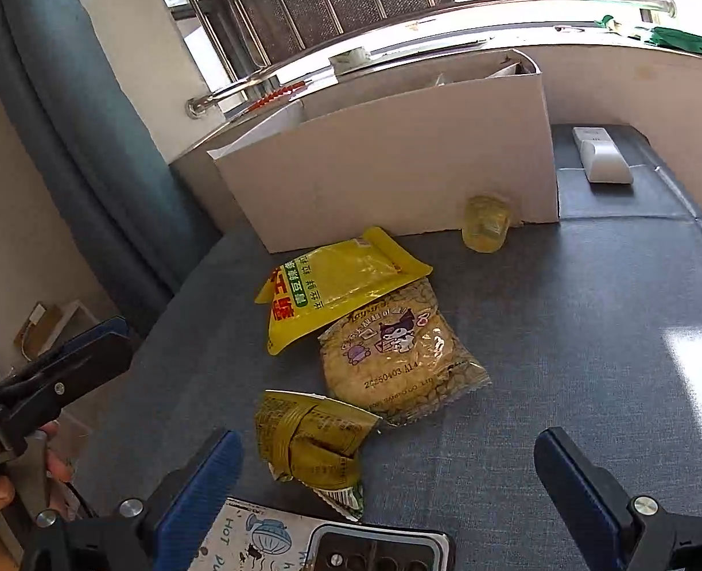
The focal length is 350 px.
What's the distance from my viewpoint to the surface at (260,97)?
1070 millimetres.

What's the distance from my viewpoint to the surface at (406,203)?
278 millimetres.

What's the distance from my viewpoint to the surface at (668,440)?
101 millimetres.

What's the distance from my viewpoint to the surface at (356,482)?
144 millimetres.

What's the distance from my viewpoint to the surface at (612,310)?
167 millimetres.

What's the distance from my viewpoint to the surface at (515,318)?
193 millimetres.

